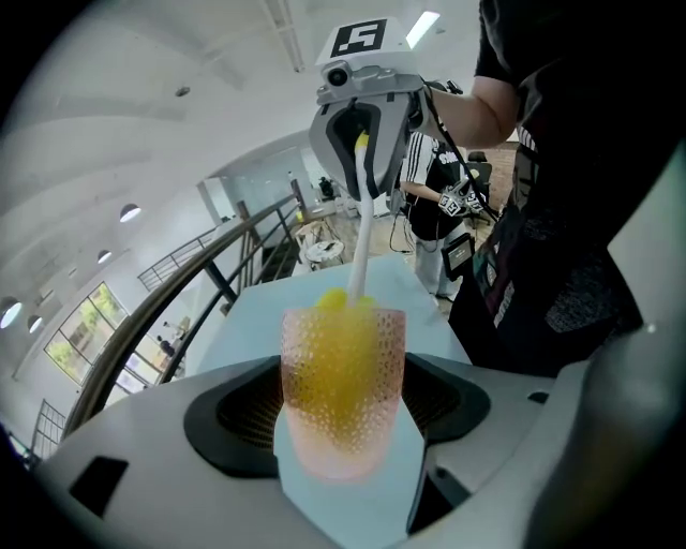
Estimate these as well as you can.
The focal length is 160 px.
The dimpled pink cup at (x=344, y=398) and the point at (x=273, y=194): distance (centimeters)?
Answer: 537.6 cm
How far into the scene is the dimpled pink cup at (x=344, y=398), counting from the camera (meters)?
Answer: 0.064 m
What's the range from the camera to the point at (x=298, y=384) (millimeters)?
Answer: 66 mm
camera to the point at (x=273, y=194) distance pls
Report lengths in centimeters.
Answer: 436.5 cm
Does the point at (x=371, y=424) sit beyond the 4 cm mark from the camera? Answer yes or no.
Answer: yes
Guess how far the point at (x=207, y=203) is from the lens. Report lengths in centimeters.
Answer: 324.5 cm
